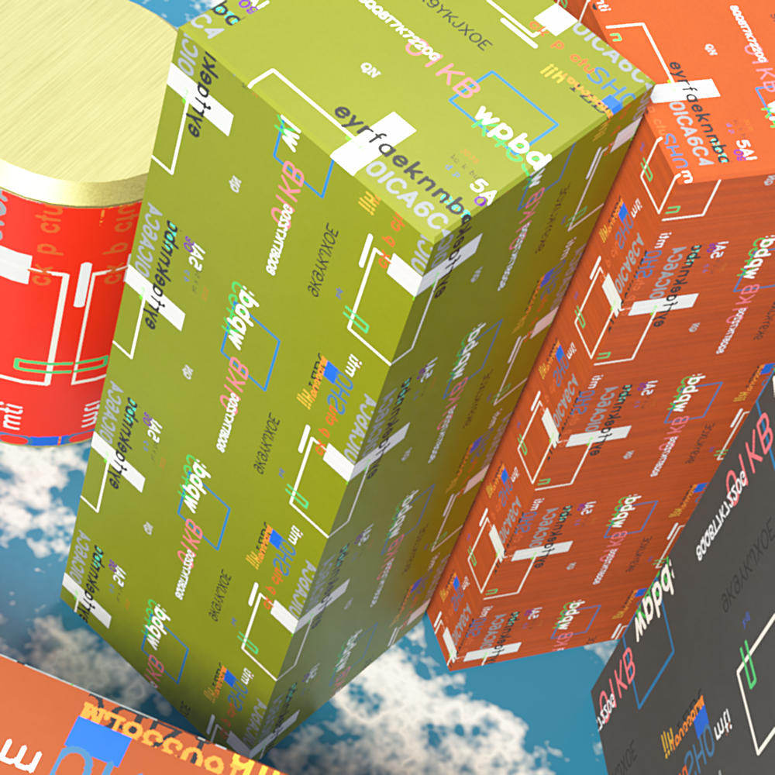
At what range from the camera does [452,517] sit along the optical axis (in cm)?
60.7

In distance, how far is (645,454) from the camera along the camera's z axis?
1.921ft

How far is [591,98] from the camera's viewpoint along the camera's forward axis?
0.484m

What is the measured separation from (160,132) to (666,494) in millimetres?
179

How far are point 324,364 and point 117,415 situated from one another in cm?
8.6

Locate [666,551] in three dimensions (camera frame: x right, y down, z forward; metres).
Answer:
(0.073, 0.043, 0.633)

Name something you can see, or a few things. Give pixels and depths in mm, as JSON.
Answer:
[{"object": "box", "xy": [330, 332], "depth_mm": 491}]

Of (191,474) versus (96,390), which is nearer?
(191,474)

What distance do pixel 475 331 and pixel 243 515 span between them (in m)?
0.077

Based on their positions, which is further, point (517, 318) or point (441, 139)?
point (517, 318)

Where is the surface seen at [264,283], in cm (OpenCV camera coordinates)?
(-2.5, -2.1, 49.8)

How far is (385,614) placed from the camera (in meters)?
0.622

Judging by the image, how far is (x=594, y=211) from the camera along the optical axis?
520mm

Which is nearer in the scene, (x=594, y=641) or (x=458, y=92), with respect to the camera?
(x=458, y=92)

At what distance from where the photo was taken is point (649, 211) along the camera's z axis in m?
0.508

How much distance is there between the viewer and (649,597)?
2.016ft

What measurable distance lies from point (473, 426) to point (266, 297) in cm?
8.2

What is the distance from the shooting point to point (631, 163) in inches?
20.19
